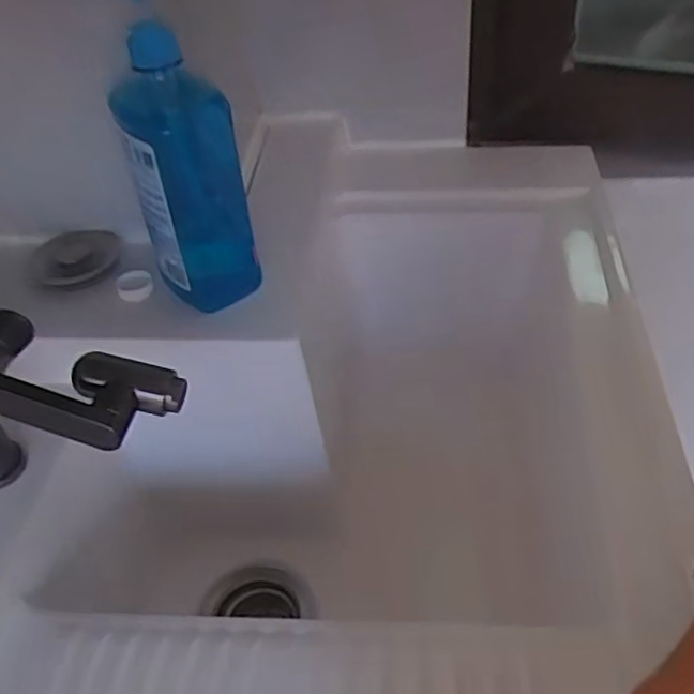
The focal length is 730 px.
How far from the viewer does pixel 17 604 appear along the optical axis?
1.687 ft

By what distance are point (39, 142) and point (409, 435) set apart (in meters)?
0.487

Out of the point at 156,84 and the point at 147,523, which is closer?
the point at 156,84

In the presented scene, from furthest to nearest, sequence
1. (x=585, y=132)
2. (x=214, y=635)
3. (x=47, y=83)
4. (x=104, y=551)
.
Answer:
(x=585, y=132)
(x=104, y=551)
(x=47, y=83)
(x=214, y=635)

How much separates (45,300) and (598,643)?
51.8 cm

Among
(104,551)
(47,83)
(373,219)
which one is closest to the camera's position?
(47,83)

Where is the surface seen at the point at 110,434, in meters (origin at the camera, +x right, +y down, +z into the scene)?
(-0.145, 0.054, 0.451)

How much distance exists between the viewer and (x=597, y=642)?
18.44 inches

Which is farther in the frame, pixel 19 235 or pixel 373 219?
pixel 373 219

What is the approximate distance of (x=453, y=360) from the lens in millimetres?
845

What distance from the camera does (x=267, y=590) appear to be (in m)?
0.731

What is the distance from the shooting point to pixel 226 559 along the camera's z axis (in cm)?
72.1

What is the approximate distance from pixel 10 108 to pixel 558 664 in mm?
602

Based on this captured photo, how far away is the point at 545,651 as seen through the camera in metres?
0.471

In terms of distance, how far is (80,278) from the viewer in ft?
2.153

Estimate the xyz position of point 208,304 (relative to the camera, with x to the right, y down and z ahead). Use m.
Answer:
(-0.118, -0.036, 0.623)

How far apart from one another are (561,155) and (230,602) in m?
0.616

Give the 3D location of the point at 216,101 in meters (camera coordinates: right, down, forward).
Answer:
(-0.097, -0.182, 0.546)

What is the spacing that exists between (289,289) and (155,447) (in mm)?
239

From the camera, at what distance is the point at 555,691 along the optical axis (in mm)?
465

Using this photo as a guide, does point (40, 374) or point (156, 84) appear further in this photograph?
point (40, 374)

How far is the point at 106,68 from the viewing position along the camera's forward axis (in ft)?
1.918

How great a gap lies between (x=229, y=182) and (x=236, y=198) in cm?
1.5
